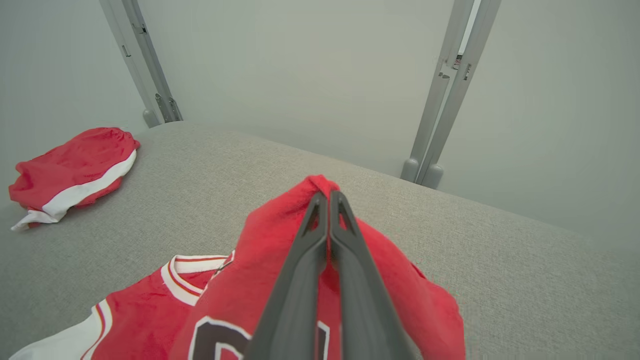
[INFO] nearer of the spot at pixel (532, 157) and the spot at pixel (305, 126): The spot at pixel (532, 157)
[INFO] distance from camera to the spot at pixel (561, 139): 19.9 inches
[INFO] nearer to lens (the spot at pixel (58, 110) / the spot at pixel (66, 265)): The spot at pixel (66, 265)
[INFO] distance camera to the spot at pixel (155, 298): 10.1 inches
[INFO] the spot at pixel (506, 281) depth estimate: 11.2 inches
[INFO] spatial distance the spot at pixel (561, 139) to the spot at pixel (155, 298): 30.0 inches
